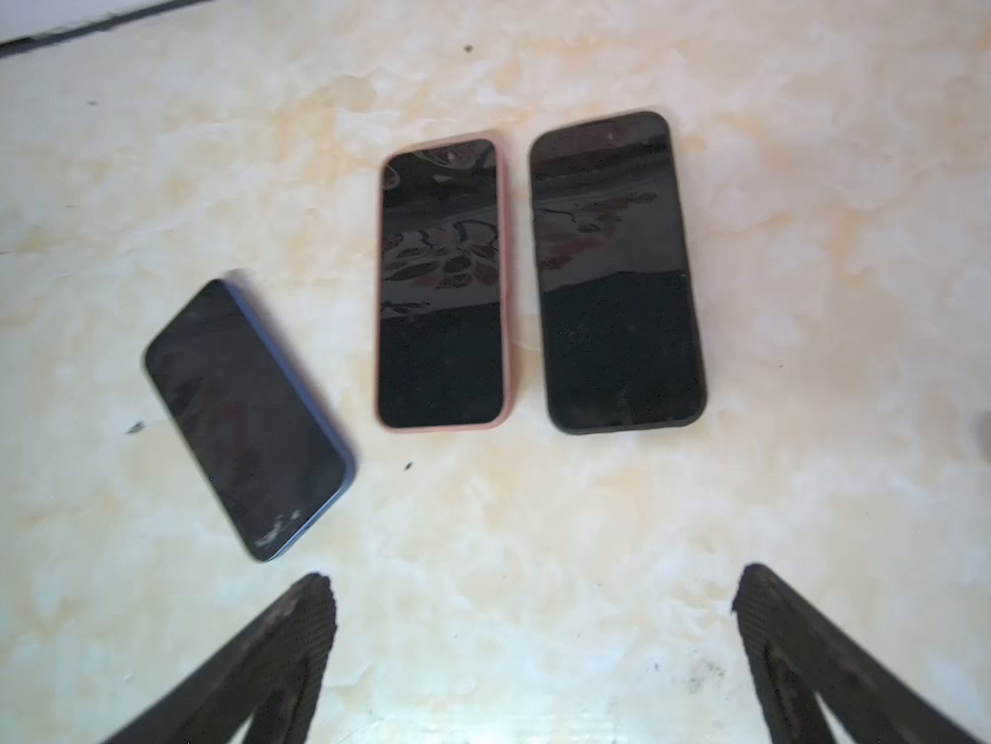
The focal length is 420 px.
Scanning the picture right to left like Arabic text, which would you reach first, the bare blue phone at pixel x=245, y=419 or the pink-cased phone at pixel x=441, y=283?
Answer:
the pink-cased phone
Which way, right or left in the camera view, would the black-cased phone at pixel x=616, y=270 need to slide to close the horizontal gap with the bare blue phone at pixel x=245, y=419?
Answer:
left
If the photo were a map with north at the top, would the bare blue phone at pixel x=245, y=419 be south of the pink-cased phone at pixel x=441, y=283?
Answer:
yes
If the picture were rotated 90 degrees to the right, would the black-cased phone at pixel x=616, y=270 sit above or below the pink-cased phone at pixel x=441, y=283?
Answer:
below
Working up from the photo's lower edge, would the black-cased phone at pixel x=616, y=270 be met sooner than the bare blue phone at pixel x=245, y=419?
Answer:
no
